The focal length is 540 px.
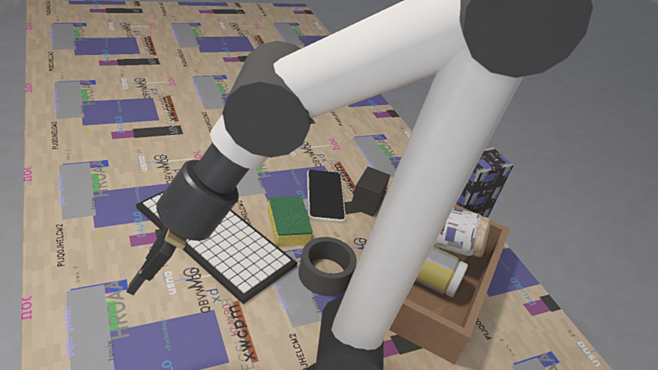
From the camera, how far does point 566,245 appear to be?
6.908 feet

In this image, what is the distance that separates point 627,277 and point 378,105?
4.135ft

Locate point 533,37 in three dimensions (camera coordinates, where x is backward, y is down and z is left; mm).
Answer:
(-373, -102, -142)

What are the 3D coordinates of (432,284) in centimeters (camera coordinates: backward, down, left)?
(-95.6, 17.7, -18.4)

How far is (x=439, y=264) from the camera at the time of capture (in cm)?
94.7

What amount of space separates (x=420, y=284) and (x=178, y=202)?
1.841 feet

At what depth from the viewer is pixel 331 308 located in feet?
2.285

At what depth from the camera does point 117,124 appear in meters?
1.214

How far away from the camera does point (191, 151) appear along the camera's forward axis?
1184 millimetres

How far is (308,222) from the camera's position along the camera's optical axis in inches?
40.31

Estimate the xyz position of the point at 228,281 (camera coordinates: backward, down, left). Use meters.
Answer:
(-0.909, 0.163, 0.170)

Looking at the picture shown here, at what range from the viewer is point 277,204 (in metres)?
1.047

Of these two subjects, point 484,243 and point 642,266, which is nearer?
point 484,243

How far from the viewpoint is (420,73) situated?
1.451ft

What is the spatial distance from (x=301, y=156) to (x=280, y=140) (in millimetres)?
715

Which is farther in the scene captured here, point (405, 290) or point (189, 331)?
point (189, 331)

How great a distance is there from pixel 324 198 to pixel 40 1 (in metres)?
1.147

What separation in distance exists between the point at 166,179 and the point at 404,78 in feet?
2.510

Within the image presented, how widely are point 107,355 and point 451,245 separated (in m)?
0.594

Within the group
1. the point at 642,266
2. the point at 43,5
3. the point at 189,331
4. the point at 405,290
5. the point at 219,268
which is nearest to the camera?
the point at 405,290

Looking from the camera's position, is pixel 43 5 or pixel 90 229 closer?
pixel 90 229

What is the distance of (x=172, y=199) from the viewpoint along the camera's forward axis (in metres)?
0.575

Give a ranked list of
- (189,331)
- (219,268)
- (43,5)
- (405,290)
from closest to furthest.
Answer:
(405,290) < (189,331) < (219,268) < (43,5)
